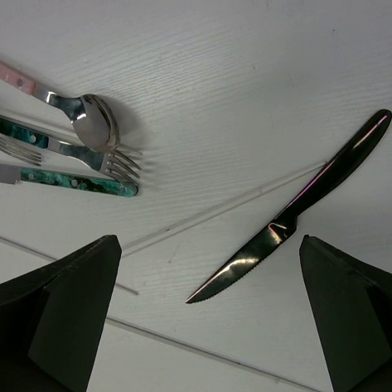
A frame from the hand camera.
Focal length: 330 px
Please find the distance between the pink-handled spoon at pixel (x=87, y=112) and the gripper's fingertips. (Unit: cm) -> 16.2 cm
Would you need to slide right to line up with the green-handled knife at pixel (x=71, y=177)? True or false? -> False
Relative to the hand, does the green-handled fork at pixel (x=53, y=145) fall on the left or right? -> Left
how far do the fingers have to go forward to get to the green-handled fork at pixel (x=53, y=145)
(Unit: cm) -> 13.6 cm
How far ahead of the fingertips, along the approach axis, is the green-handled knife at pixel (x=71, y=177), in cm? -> 11.7 cm
